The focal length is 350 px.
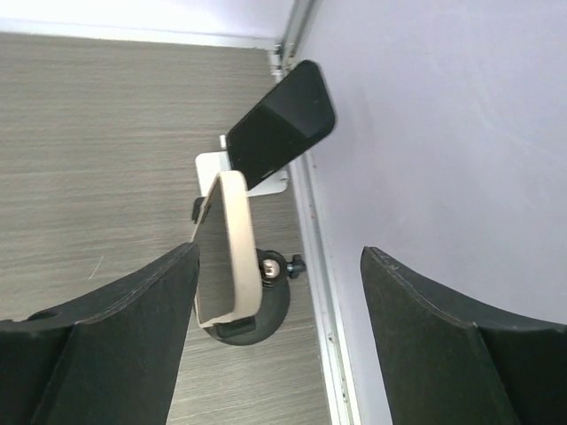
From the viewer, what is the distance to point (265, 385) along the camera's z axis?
38.1 centimetres

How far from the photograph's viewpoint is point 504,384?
57mm

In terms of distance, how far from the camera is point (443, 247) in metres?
0.253

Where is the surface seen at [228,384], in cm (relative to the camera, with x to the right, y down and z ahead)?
(-6.1, 18.6, 37.2)

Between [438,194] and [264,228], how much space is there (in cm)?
23.4

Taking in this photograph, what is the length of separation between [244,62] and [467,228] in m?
0.413

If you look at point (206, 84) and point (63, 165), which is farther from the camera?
point (206, 84)

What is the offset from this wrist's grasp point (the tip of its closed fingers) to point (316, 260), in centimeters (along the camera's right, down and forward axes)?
(4.3, 4.3, 28.8)

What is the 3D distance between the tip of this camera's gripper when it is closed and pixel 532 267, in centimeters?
14.6

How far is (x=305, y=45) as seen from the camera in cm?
51.6

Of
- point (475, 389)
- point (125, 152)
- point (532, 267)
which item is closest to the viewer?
point (475, 389)

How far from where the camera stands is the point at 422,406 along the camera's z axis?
0.280 ft

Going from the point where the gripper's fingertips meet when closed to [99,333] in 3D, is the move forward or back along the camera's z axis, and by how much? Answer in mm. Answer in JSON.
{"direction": "back", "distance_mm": 79}

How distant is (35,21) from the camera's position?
1.485 feet

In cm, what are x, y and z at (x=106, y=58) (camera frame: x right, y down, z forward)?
(-23.9, -20.6, 46.1)

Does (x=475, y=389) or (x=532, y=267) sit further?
(x=532, y=267)

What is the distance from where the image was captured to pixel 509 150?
0.197m

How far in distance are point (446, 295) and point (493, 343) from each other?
0.034 metres

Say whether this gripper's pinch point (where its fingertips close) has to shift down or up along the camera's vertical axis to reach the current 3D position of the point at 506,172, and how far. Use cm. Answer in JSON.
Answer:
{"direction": "up", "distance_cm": 4.1}

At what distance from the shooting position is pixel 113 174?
16.29 inches

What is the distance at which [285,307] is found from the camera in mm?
405

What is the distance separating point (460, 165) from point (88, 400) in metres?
0.238

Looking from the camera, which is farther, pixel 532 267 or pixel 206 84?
pixel 206 84

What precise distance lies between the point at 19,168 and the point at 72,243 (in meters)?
0.108

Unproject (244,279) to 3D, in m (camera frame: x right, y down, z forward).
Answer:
(-0.018, 0.030, 0.155)

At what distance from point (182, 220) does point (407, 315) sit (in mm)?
359

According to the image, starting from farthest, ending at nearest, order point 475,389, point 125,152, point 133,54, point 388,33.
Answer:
point 133,54 → point 125,152 → point 388,33 → point 475,389
